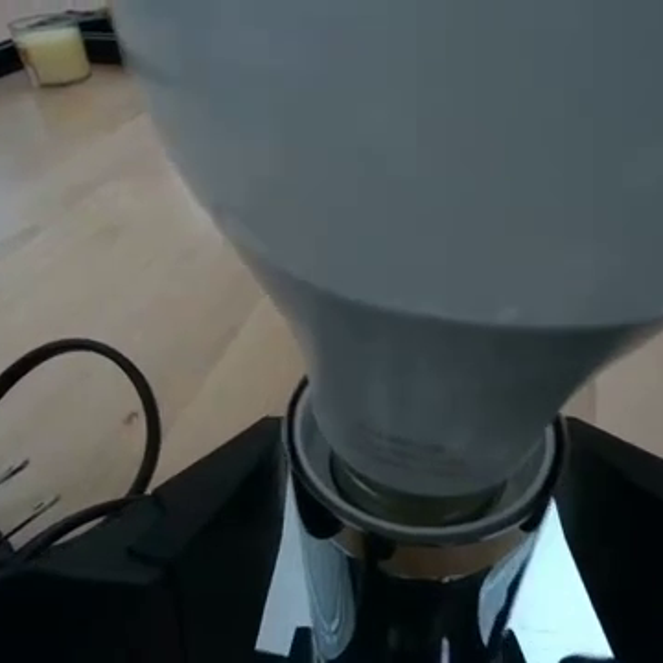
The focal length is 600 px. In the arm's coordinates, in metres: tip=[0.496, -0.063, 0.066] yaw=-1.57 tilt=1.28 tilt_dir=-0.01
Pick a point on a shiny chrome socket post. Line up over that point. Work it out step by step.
Shiny chrome socket post: pixel (413, 582)
Going straight down, the gripper lands at: (397, 619)
Error right in the image ~ -0.002 m
Error up in the image ~ -0.025 m, ignoring height (the point only appears above the landing spot because of the viewpoint)
Image right, in the arm's axes = (cos(yaw), sin(yaw)) = (cos(-1.57), sin(-1.57)) = (0.001, -1.000)
Image up, in the arm's axes = (-sin(yaw), cos(yaw)) = (1.000, 0.001)
Move = error right * image right + error up * image up = -0.002 * (0.001, -1.000) + (-0.025) * (1.000, 0.001) = (-0.025, 0.002) m
New position = tip + move = (0.496, -0.063) + (-0.025, 0.002) = (0.471, -0.061) m
Length of the move = sqrt((-0.025)**2 + 0.002**2) = 0.025 m
Lined up already (within 0.02 m)? 0.025 >= 0.02, so no
